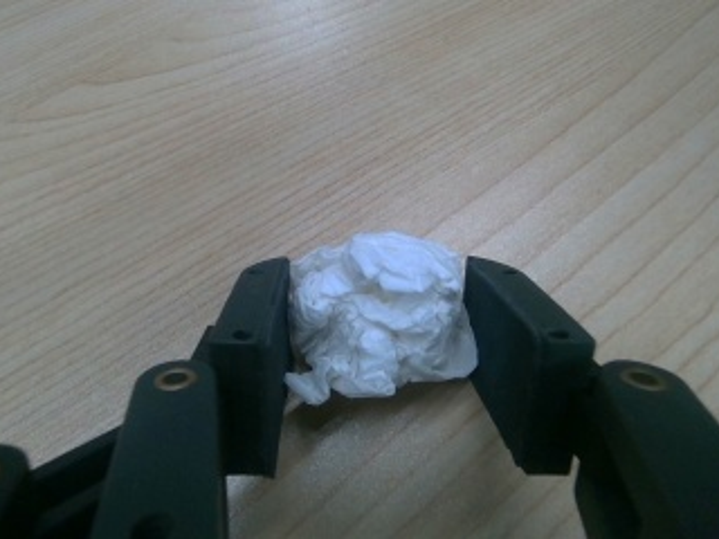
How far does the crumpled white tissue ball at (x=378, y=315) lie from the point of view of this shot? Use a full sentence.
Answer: Measured from the camera, the crumpled white tissue ball at (x=378, y=315) is 8.3 centimeters away.
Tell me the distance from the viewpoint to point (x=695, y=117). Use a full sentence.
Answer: The z-distance from the camera to point (x=695, y=117) is 14.6 centimeters.
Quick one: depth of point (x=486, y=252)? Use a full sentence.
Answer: Point (x=486, y=252) has a depth from the camera of 12.3 centimeters.
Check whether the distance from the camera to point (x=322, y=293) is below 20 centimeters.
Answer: yes
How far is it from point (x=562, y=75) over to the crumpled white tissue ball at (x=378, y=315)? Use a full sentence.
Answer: The distance from point (x=562, y=75) to the crumpled white tissue ball at (x=378, y=315) is 11.1 centimeters.
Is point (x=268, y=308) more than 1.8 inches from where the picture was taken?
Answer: yes
